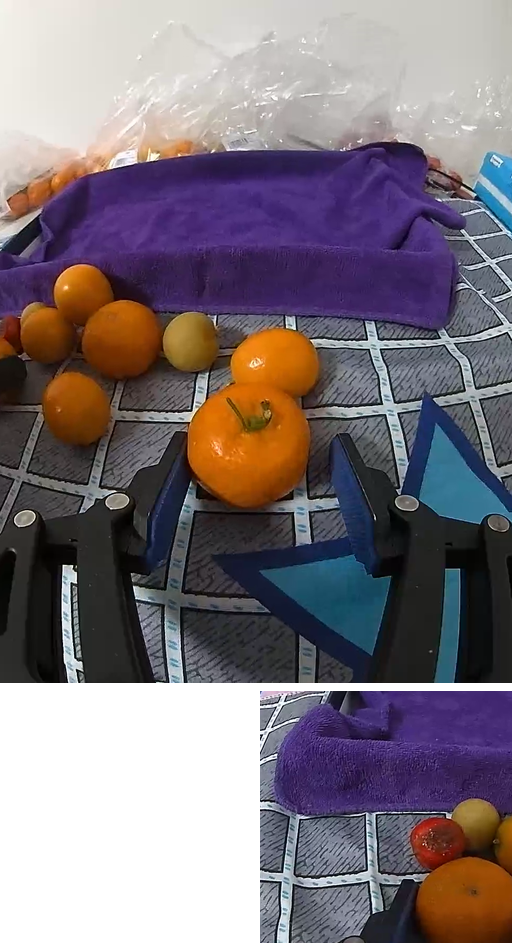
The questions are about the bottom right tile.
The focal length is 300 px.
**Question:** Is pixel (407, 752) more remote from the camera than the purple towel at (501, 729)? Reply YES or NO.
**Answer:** NO

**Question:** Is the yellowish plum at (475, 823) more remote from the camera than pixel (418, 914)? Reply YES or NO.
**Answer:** YES

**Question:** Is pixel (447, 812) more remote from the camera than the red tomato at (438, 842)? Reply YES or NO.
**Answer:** YES

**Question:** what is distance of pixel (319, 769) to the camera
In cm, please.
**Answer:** 13.8 cm

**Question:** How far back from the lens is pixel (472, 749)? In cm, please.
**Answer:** 13.1 cm

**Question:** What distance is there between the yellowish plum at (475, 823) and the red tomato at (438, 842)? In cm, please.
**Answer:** 2.0 cm

